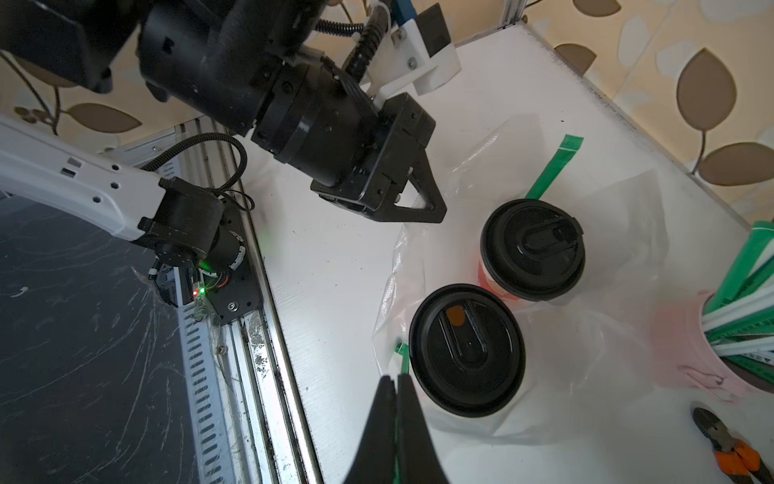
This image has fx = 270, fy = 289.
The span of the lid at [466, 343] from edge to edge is 0.090 metres.
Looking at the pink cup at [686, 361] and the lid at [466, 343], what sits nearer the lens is the lid.
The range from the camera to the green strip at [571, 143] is 0.208 metres.
